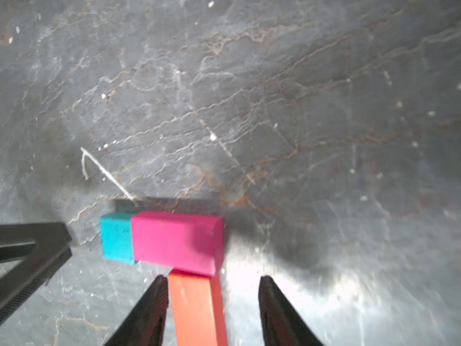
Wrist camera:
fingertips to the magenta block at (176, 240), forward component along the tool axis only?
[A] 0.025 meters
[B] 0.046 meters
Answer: A
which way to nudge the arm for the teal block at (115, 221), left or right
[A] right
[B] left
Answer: B
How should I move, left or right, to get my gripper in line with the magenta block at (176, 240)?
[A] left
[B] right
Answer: A
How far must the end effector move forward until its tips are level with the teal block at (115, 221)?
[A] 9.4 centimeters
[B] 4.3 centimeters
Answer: B
